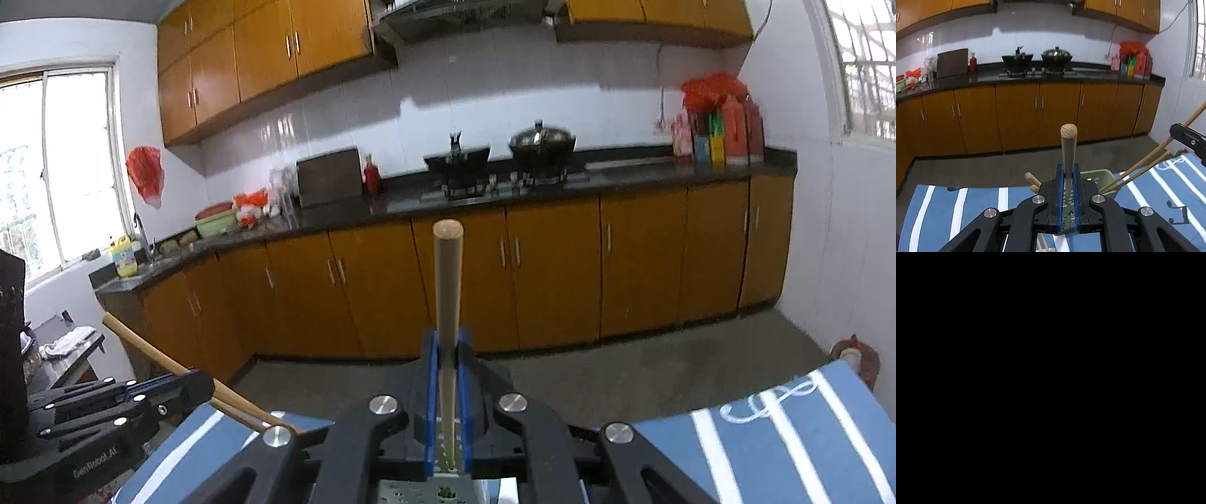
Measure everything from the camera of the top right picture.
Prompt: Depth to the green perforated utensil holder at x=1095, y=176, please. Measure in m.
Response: I'd estimate 0.300 m.

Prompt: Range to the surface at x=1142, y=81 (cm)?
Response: Estimated at 150.2 cm.

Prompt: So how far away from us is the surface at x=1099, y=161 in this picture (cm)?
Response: It's about 148.9 cm away.

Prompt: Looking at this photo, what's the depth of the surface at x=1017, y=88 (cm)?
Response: Around 125.5 cm.

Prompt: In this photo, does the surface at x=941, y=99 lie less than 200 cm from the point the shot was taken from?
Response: Yes.

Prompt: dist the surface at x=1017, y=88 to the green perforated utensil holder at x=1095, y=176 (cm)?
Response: They're about 110.7 cm apart.

